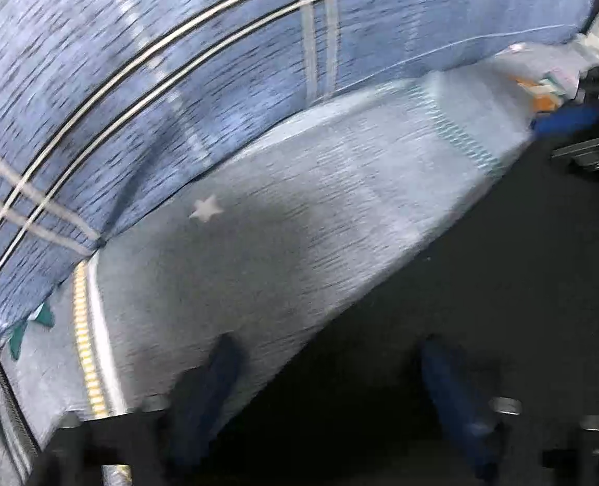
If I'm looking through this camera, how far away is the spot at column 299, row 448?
9.8 cm
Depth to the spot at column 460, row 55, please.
22.7 cm
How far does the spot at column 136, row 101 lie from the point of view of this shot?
10.9 cm
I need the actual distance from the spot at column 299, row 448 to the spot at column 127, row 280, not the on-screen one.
10.8 cm
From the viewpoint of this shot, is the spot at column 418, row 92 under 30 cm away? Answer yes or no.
yes
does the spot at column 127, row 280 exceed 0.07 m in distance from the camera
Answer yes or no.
yes
